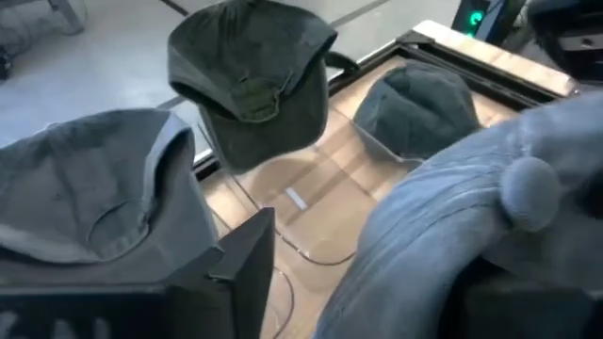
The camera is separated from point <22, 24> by 87 in.
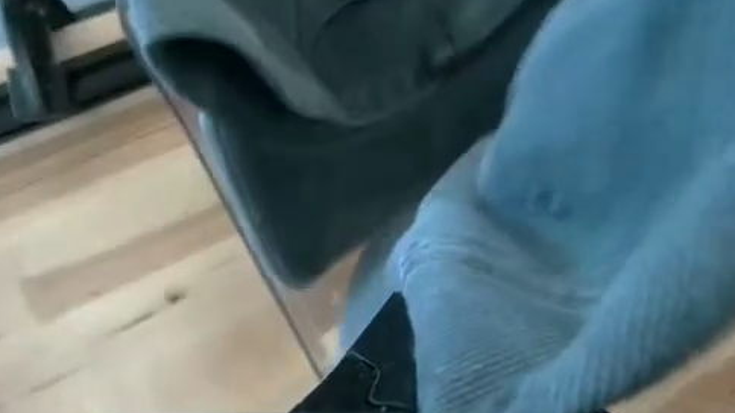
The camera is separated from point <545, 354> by 3 in.
